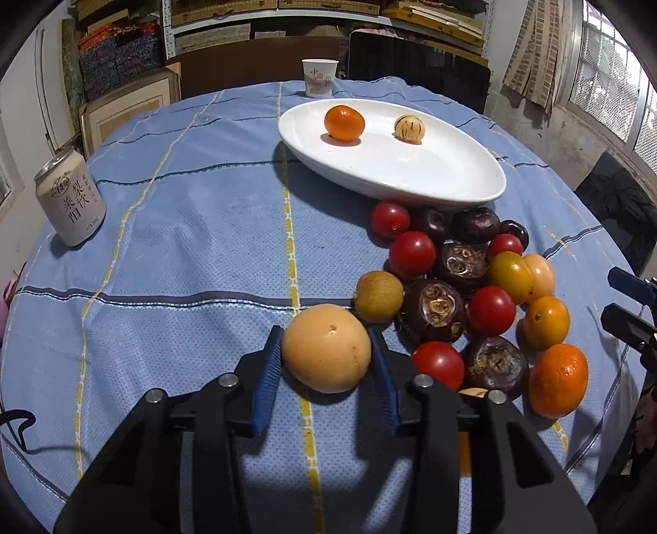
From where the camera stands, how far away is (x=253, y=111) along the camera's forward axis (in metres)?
0.36

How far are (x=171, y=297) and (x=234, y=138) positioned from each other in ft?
0.77

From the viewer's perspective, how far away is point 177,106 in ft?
1.42

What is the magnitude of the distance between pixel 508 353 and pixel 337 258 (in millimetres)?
123

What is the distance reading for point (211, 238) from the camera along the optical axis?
0.561 feet

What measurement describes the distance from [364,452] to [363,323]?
0.07 m

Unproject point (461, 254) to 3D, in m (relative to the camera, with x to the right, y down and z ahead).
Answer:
(0.089, -0.011, 0.148)

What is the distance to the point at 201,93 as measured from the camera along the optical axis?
925 millimetres

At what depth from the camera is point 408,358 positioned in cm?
9.1

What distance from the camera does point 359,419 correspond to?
0.11 metres

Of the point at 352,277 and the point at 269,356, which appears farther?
the point at 352,277

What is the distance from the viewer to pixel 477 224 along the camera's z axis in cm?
16.6

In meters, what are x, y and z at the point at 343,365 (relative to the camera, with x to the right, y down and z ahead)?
(0.007, 0.037, 0.095)

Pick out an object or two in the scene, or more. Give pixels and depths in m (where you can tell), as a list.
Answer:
- yellow tomato [511,277]: 0.128 m
- pale fruit [327,354]: 0.095 m
- mandarin [559,380]
- plate [411,177]: 0.228 m
- counter [185,247]: 0.165 m

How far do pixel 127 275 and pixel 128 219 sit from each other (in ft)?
0.24

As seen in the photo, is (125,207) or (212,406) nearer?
(212,406)

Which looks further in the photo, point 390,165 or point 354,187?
point 390,165

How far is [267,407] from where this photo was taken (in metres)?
0.08
